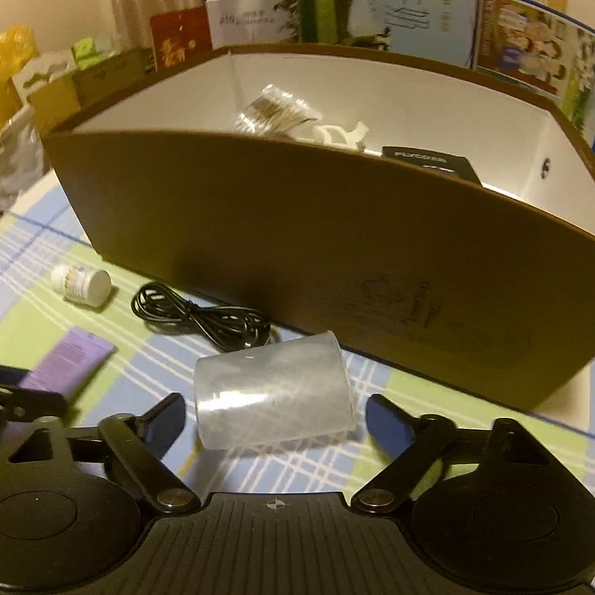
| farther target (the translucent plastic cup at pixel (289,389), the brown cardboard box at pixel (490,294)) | translucent plastic cup |
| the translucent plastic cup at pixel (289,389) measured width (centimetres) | 5 |
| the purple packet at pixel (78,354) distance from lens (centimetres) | 19 |
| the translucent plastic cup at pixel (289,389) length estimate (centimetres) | 7 |
